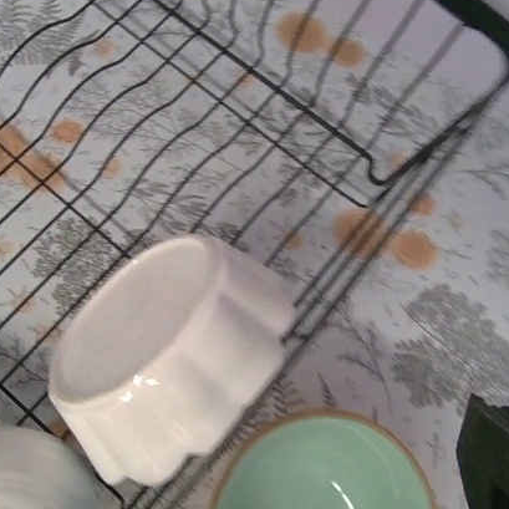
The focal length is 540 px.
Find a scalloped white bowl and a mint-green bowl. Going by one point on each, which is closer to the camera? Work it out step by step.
Scalloped white bowl: at (169, 354), depth: about 22.6 cm
Mint-green bowl: at (325, 490), depth: about 31.3 cm
Depths: 22.6 < 31.3
Closer to the camera: scalloped white bowl
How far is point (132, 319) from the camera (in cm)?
27.3
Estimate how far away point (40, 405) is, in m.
0.35
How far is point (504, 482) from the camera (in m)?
0.08
